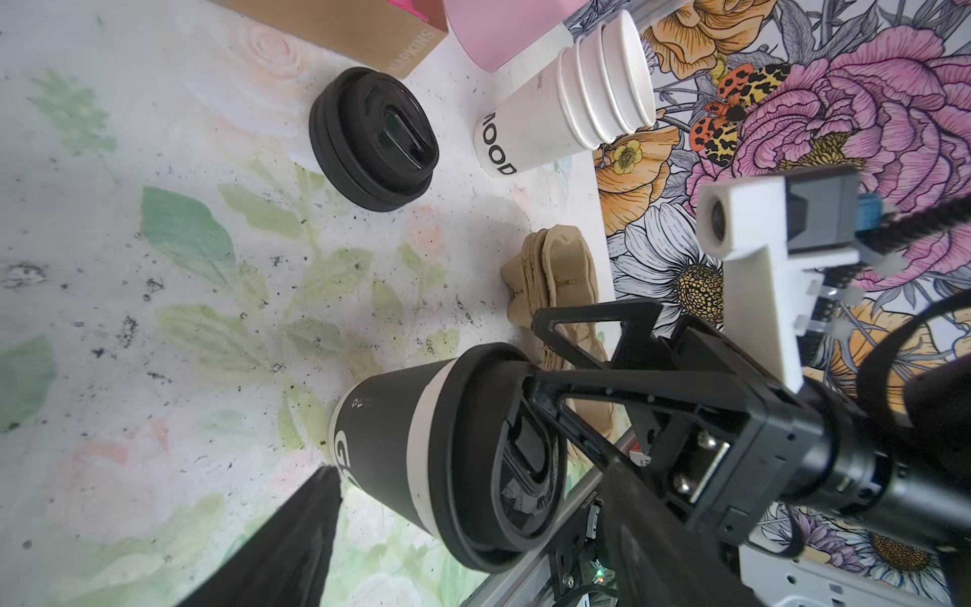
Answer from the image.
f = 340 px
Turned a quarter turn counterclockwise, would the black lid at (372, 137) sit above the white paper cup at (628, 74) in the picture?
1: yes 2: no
2

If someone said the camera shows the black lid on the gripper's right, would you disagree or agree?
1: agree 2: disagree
2

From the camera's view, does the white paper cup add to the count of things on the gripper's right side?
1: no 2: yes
2

